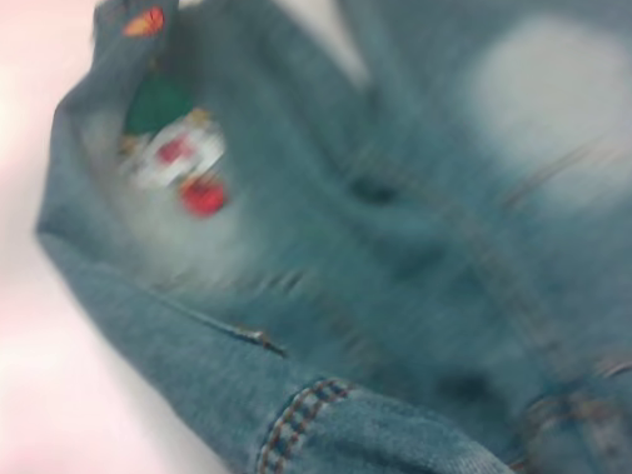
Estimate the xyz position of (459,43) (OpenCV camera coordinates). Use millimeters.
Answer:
(94, -126, 501)

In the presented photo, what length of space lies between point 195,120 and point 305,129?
7.3 centimetres

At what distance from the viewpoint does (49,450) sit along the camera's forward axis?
0.34 meters

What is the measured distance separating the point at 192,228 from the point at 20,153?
0.481 feet

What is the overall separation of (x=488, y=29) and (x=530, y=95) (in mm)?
73

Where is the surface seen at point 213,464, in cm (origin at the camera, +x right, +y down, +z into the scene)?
(-4.4, 9.8, 32.5)

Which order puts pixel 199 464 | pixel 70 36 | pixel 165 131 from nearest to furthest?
1. pixel 199 464
2. pixel 165 131
3. pixel 70 36

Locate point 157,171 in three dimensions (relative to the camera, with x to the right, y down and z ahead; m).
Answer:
(-0.095, -0.039, 0.455)

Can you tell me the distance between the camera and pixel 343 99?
1.571 feet

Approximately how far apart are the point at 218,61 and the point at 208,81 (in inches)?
0.91

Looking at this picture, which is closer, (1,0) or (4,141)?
(4,141)

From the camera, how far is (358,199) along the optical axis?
0.42 metres

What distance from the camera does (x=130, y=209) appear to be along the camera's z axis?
435 millimetres

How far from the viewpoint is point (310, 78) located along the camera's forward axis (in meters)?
0.49

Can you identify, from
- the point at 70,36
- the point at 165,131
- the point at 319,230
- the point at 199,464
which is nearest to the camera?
the point at 199,464

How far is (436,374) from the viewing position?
0.34 m

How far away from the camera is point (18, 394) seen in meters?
0.36

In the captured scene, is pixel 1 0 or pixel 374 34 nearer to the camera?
pixel 374 34

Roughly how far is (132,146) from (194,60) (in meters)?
0.09

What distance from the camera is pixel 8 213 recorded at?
1.484 ft

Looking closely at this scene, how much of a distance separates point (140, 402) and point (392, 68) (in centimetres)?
26.6

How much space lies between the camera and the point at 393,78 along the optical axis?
1.588 ft

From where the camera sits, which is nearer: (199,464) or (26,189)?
(199,464)
